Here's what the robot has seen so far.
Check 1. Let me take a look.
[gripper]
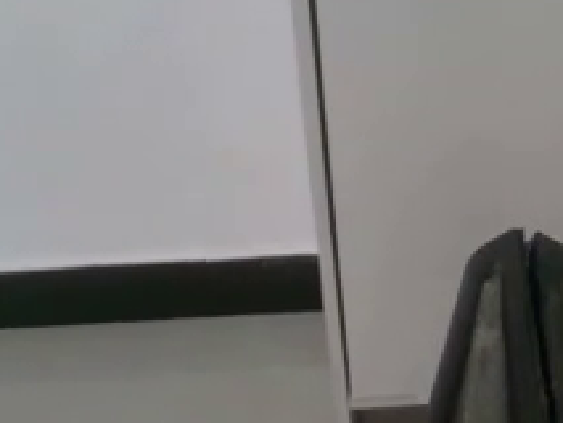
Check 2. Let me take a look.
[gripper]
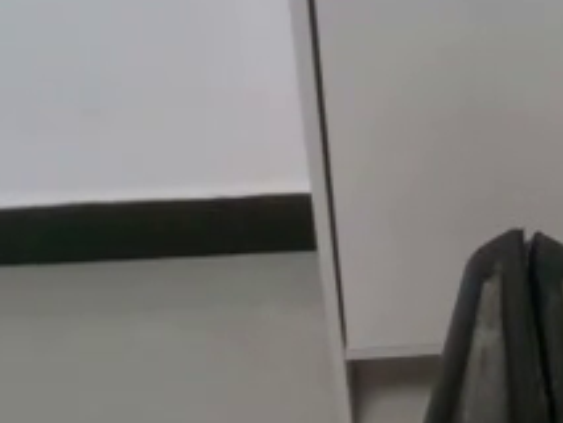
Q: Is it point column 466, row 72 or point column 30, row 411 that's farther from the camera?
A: point column 30, row 411
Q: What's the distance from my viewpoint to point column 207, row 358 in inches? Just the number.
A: 32.8
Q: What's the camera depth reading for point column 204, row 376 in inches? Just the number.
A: 32.3
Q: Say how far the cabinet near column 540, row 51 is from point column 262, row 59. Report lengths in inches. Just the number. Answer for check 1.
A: 13.9
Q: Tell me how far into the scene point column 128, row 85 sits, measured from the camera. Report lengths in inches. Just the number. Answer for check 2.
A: 32.4
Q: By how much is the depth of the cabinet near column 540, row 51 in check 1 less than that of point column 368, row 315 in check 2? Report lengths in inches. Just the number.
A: 4.8
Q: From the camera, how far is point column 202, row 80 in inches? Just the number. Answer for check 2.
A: 32.1
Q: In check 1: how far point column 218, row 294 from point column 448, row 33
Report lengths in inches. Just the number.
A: 20.1
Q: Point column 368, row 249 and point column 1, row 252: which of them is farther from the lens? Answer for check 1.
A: point column 1, row 252
